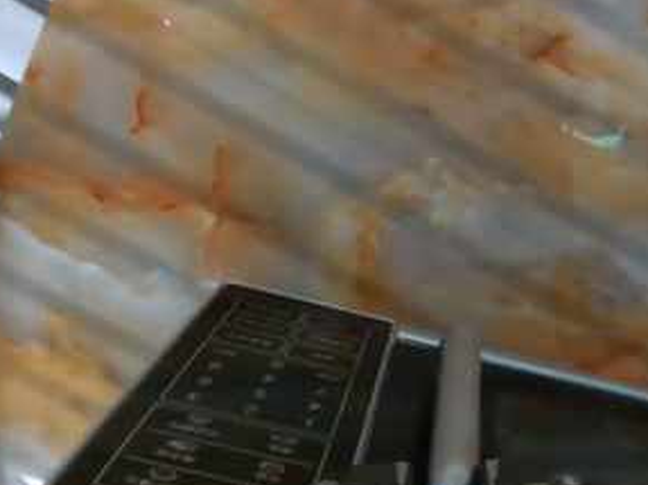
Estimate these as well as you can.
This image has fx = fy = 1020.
Operator: Give me the range from the camera to point <283, 84>. Tell me briefly.
Robot: 45.8 cm, roughly.
Operator: At what distance from the camera does point <267, 66> appear? Answer in a sentence.
Robot: That's 45.7 cm.
Operator: What's the length of the vector from point <283, 84> to point <80, 93>? Tell me briefly.
Robot: Best guess: 9.1 cm.
Operator: distance from camera to point <466, 43>? Tell me briefly.
Robot: 44.0 cm, roughly.
Operator: Work out how far point <132, 150> is from point <39, 150>. Tell me briefly.
Robot: ~4.2 cm
Operator: what is distance between point <181, 14> and point <267, 66>
Tell me briefly.
Robot: Roughly 4.3 cm in a straight line.
Operator: I want to know how far point <39, 150> is from the camera. Tell me briefly.
Robot: Depth: 48.4 cm.
